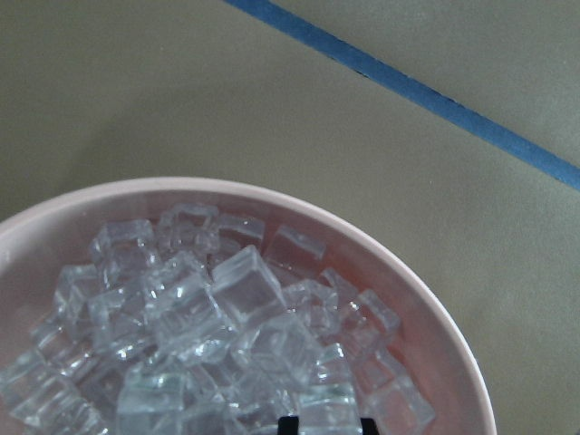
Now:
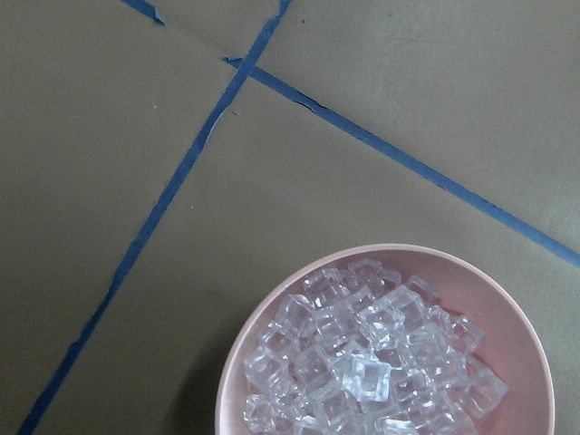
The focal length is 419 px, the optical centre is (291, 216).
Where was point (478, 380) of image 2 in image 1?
[385, 396]
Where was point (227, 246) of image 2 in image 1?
[15, 186]
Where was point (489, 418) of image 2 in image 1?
out of view
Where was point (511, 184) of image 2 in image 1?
[480, 61]
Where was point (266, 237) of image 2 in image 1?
[74, 170]
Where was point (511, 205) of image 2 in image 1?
[479, 97]
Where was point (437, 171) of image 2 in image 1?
[350, 45]
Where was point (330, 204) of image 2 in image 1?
[171, 110]
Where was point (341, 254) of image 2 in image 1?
[54, 202]
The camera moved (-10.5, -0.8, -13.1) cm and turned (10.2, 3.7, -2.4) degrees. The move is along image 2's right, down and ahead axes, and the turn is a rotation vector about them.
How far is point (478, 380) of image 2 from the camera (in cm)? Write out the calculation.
Same point in image 1: (385, 396)
Lens distortion: small
Corrected for the turn = (385, 396) rotated by (-10.2, -3.7, 2.4) degrees = (355, 493)
Parallax in x = 355 - 478 = -123 px
Pixels from centre = 355 - 291 = 64 px
Depth = (focal length * move right - pixels from centre * move ahead) / parallax = (419 * (-10.5) - 64 * (-13.1)) / (-123) = (-4399.5 - (-838.4)) / (-123) = -3561.1 / (-123) = 29.0 cm
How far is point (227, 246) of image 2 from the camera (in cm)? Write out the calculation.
Same point in image 1: (15, 186)
Lens distortion: small
Corrected for the turn = (15, 186) rotated by (-10.2, -3.7, 2.4) degrees = (-26, 248)
Parallax in x = -26 - 227 = -253 px
Pixels from centre = -26 - 291 = -317 px
Depth = (focal length * move right - pixels from centre * move ahead) / parallax = (419 * (-10.5) - (-317) * (-13.1)) / (-253) = (-4399.5 - 4152.7) / (-253) = -8552.2 / (-253) = 33.8 cm
